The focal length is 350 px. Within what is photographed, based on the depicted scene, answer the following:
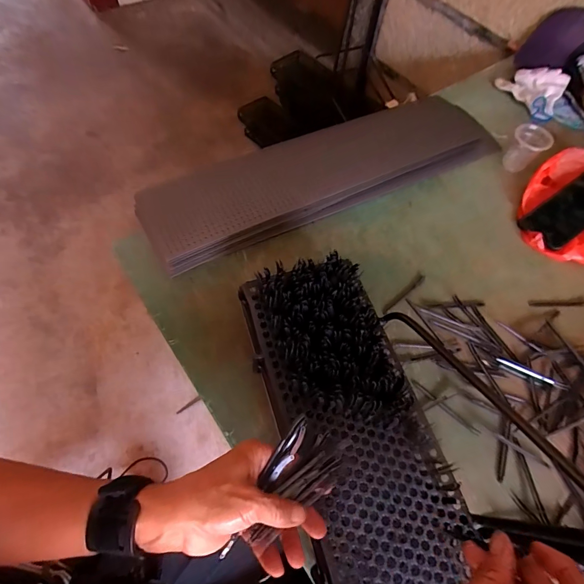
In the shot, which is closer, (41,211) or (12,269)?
(12,269)

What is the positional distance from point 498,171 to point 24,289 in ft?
4.193

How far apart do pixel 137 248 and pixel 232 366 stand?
0.725 ft

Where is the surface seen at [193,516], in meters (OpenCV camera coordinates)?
(-0.069, 0.156, 0.244)

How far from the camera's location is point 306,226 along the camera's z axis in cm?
57.2

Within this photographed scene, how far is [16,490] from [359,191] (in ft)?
1.851

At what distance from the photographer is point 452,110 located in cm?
70.7

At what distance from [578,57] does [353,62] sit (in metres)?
0.796

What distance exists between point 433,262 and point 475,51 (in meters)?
0.896

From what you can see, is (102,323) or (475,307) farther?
(102,323)

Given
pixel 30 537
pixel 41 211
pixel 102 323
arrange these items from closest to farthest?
pixel 30 537, pixel 102 323, pixel 41 211

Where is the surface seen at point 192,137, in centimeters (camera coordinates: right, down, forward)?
(-42.4, -65.8, 149.7)

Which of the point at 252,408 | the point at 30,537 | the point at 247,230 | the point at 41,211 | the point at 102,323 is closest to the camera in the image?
the point at 30,537

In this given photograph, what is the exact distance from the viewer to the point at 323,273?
1.318 ft

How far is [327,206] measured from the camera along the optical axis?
0.590 metres

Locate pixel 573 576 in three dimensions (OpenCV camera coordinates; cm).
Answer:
(15.0, 15.1, 18.8)

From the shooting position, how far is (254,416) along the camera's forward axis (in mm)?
418

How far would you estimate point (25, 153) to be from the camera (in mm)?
1271

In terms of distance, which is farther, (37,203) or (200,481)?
(37,203)

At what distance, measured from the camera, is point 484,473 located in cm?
41.6

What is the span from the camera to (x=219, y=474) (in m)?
0.266

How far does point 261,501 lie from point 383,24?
151.5 cm

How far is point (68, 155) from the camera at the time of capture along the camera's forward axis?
53.32 inches
